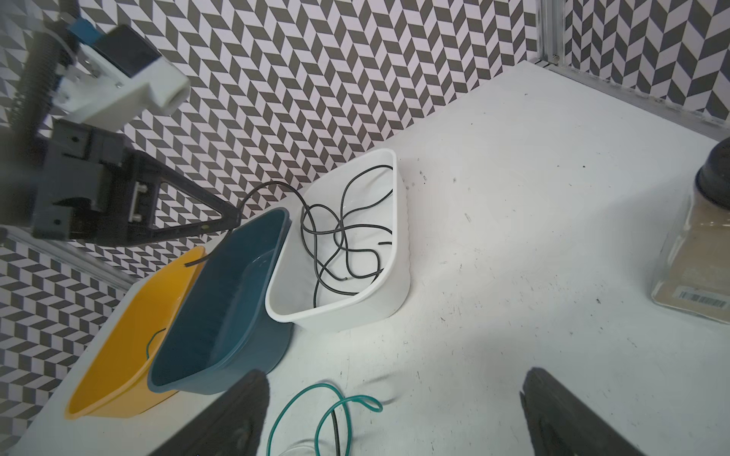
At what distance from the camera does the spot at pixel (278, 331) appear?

The spot at pixel (278, 331) is at a depth of 0.30 m.

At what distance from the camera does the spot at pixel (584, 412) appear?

The spot at pixel (584, 412) is at a depth of 0.07 m.

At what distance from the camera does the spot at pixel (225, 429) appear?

The spot at pixel (225, 429) is at a depth of 0.07 m.

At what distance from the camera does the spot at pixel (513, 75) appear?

The spot at pixel (513, 75) is at a depth of 0.48 m.

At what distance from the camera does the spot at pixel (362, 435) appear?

The spot at pixel (362, 435) is at a depth of 0.22 m.

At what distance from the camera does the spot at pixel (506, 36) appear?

The spot at pixel (506, 36) is at a depth of 0.47 m.

